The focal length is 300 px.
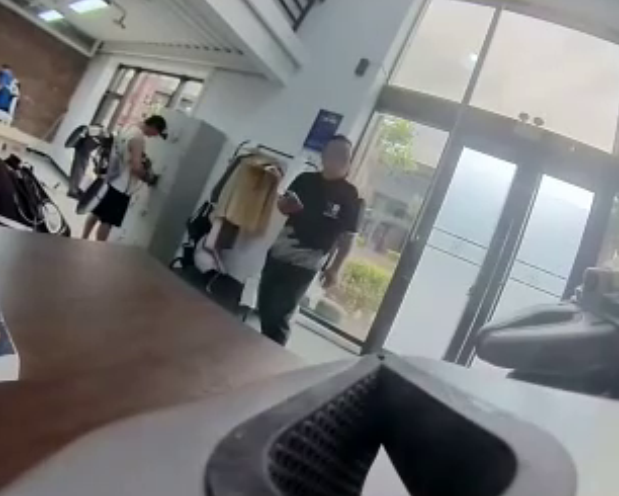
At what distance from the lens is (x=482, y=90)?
257.0cm

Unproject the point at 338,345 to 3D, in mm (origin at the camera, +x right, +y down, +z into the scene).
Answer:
(278, 997, 3106)

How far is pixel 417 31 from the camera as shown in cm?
289.7

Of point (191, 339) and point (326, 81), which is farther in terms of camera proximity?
point (326, 81)

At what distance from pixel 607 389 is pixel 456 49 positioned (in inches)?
145.87

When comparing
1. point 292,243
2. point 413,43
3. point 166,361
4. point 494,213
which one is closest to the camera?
point 166,361

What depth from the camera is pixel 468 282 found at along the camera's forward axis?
8.650 ft

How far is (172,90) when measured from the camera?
4.548m

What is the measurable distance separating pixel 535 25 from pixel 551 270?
110.63 inches

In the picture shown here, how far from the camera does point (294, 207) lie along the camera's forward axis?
1960mm

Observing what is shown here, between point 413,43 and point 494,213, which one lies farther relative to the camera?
point 413,43

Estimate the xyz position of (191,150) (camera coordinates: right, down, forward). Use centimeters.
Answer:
(-132.3, -102.5, 324.0)

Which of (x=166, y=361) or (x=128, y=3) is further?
(x=128, y=3)

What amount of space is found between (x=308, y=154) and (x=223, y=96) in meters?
1.637

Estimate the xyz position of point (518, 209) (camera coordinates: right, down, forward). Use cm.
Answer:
(195.0, -32.1, 242.2)

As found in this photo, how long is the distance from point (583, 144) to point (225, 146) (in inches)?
154.03

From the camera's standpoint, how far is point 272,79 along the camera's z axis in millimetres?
3261

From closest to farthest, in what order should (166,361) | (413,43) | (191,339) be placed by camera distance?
1. (166,361)
2. (191,339)
3. (413,43)

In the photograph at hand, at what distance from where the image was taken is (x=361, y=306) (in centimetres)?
312.0

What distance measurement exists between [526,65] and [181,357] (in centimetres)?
374.7

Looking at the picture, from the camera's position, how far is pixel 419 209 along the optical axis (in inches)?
112.37

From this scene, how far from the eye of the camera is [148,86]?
4.854 meters

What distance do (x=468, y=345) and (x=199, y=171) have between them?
3.378 metres
